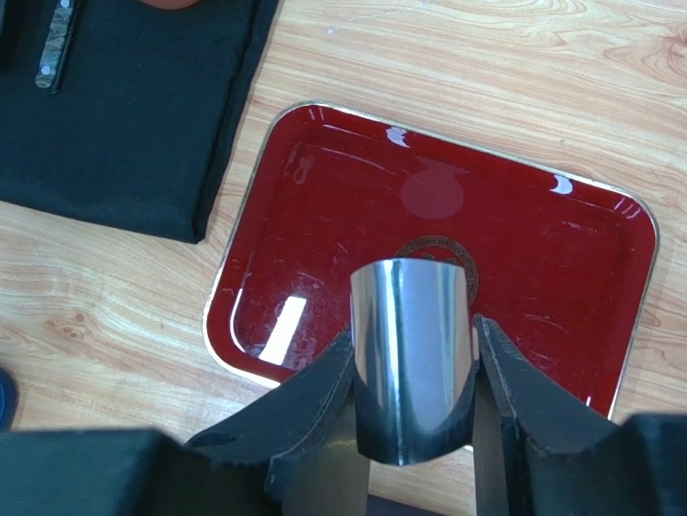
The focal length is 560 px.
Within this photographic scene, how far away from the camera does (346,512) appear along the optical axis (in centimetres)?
9.0

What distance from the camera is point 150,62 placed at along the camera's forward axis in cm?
37.6

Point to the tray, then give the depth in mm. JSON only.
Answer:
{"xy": [550, 258], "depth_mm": 323}

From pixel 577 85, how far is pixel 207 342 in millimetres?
274

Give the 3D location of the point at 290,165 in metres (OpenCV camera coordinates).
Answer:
(-0.031, -0.057, 0.355)

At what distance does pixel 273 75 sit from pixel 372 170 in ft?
0.30

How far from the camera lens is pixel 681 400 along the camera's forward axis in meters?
0.30

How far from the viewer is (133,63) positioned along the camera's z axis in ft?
1.24

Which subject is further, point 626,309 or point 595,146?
point 595,146

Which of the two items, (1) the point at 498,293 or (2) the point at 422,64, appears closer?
(1) the point at 498,293

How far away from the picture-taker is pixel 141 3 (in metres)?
0.38

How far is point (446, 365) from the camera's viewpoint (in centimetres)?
10.7

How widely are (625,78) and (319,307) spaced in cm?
23.9

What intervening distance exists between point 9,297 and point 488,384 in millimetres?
367

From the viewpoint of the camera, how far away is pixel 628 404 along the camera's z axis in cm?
30.8

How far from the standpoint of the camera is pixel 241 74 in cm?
36.7

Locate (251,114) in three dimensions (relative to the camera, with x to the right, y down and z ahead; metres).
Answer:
(-0.057, -0.092, 0.370)

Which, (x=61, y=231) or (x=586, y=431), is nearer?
(x=586, y=431)
